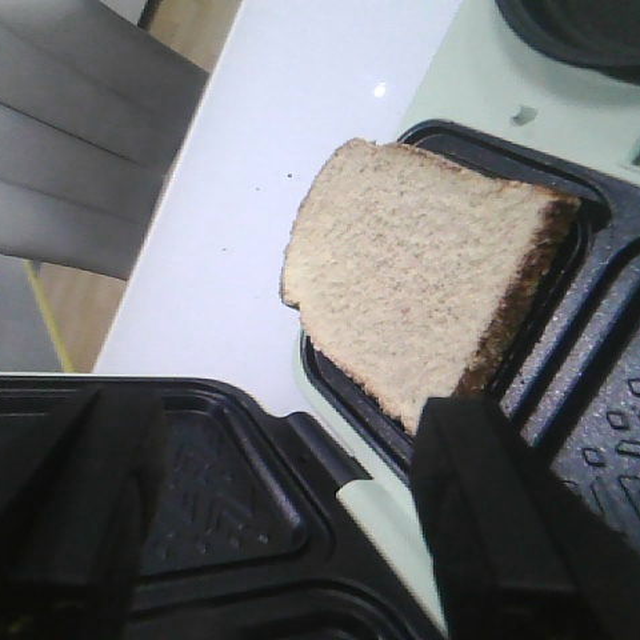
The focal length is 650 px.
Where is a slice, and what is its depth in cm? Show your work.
Position in the image: (418, 256)
Edges: (353, 378), (460, 166)
Span in pixels = √((460 − 353)² + (378 − 166)²) = 237 px
Real span ≈ 10.3 cm
Depth = focal length × real span ÷ span in pixels = 650 × 10.3 ÷ 237 = 28.2 cm
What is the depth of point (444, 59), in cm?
29.8
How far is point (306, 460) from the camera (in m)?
0.296
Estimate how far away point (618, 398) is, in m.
0.212
